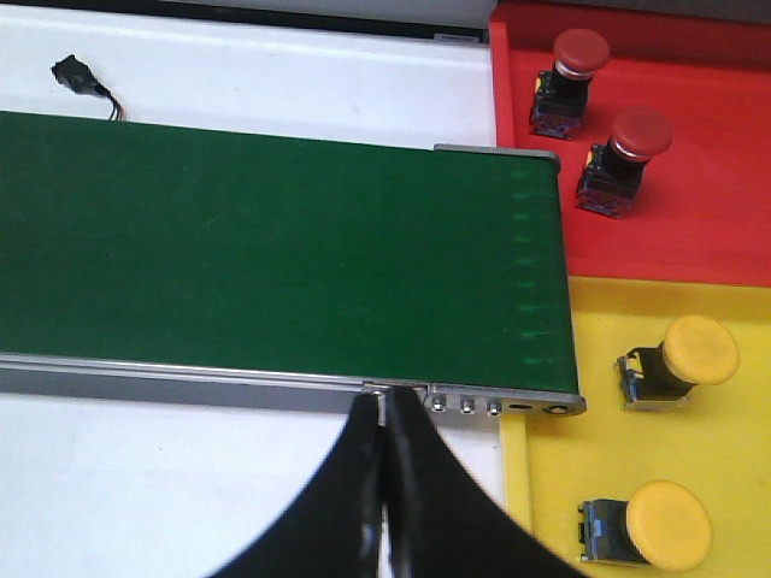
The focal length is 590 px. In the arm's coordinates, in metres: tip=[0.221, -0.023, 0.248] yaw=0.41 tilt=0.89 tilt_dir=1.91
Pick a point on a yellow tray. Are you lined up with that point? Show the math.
Yellow tray: at (707, 446)
Spot straight below the gripper: (360, 555)
Gap right in the image ~ 0.208 m
Gap up in the image ~ 0.058 m
Image right, in the arm's axes = (cos(yaw), sin(yaw)) = (cos(0.41), sin(0.41)) = (0.917, 0.399)
Image up, in the arm's axes = (-sin(yaw), cos(yaw)) = (-0.399, 0.917)
Move = gap right * image right + gap up * image up = 0.208 * (0.917, 0.399) + 0.058 * (-0.399, 0.917) = (0.168, 0.136) m
Goal = tip + move = (0.221, -0.023) + (0.168, 0.136) = (0.389, 0.113) m
Length of the move = sqrt(0.168**2 + 0.136**2) = 0.216 m
Lined up (within 0.02 m)? 0.216 >= 0.02, so no
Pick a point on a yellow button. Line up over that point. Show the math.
Yellow button: at (667, 520)
Spot straight below the gripper: (360, 555)
Gap right in the image ~ 0.134 m
Gap up in the image ~ 0.006 m
Image right, in the arm's axes = (cos(yaw), sin(yaw)) = (cos(0.41), sin(0.41)) = (0.917, 0.399)
Image up, in the arm's axes = (-sin(yaw), cos(yaw)) = (-0.399, 0.917)
Move = gap right * image right + gap up * image up = 0.134 * (0.917, 0.399) + 0.006 * (-0.399, 0.917) = (0.120, 0.059) m
Goal = tip + move = (0.221, -0.023) + (0.120, 0.059) = (0.341, 0.036) m
Length of the move = sqrt(0.120**2 + 0.059**2) = 0.134 m
Already lined up (within 0.02 m)? 0.134 >= 0.02, so no
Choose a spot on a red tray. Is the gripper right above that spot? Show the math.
Red tray: at (696, 223)
Spot straight below the gripper: (360, 555)
Gap right in the image ~ 0.244 m
Gap up in the image ~ 0.216 m
Image right, in the arm's axes = (cos(yaw), sin(yaw)) = (cos(0.41), sin(0.41)) = (0.917, 0.399)
Image up, in the arm's axes = (-sin(yaw), cos(yaw)) = (-0.399, 0.917)
Move = gap right * image right + gap up * image up = 0.244 * (0.917, 0.399) + 0.216 * (-0.399, 0.917) = (0.138, 0.295) m
Goal = tip + move = (0.221, -0.023) + (0.138, 0.295) = (0.359, 0.272) m
Length of the move = sqrt(0.138**2 + 0.295**2) = 0.326 m
Lined up (within 0.02 m)? 0.326 >= 0.02, so no
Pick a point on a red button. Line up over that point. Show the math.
Red button: at (582, 48)
Spot straight below the gripper: (360, 555)
Gap right in the image ~ 0.147 m
Gap up in the image ~ 0.300 m
Image right, in the arm's axes = (cos(yaw), sin(yaw)) = (cos(0.41), sin(0.41)) = (0.917, 0.399)
Image up, in the arm's axes = (-sin(yaw), cos(yaw)) = (-0.399, 0.917)
Move = gap right * image right + gap up * image up = 0.147 * (0.917, 0.399) + 0.300 * (-0.399, 0.917) = (0.015, 0.334) m
Goal = tip + move = (0.221, -0.023) + (0.015, 0.334) = (0.236, 0.311) m
Length of the move = sqrt(0.015**2 + 0.334**2) = 0.334 m
Already lined up (within 0.02 m)? 0.334 >= 0.02, so no
